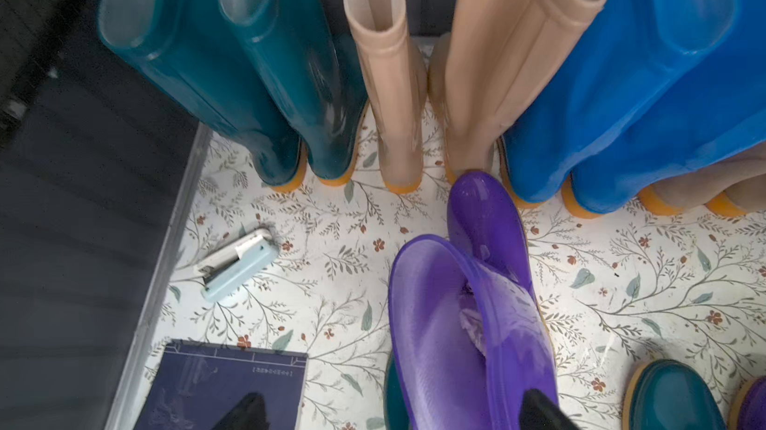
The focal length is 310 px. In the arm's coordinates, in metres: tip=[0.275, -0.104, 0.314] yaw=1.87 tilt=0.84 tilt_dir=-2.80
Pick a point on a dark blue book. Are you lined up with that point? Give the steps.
Dark blue book: at (206, 376)
Spot straight below the gripper: (402, 369)
Gap right in the picture ≈ -0.234 m
Gap up in the picture ≈ -0.007 m
Picture right, in the arm's axes = (cos(yaw), sin(yaw)) = (cos(1.87), sin(1.87)) = (-0.295, 0.956)
Picture up, in the arm's axes = (-sin(yaw), cos(yaw)) = (-0.956, -0.295)
Move = gap right · picture right + gap up · picture up = -0.234 · (-0.295, 0.956) + (-0.007) · (-0.956, -0.295) = (0.076, -0.222) m
Target = tip + move = (0.275, -0.104) + (0.076, -0.222) = (0.351, -0.326) m
Distance to move = √(0.076² + (-0.222)²) = 0.235 m
Lined up (within 0.02 m)? 0.235 ≥ 0.02, so no
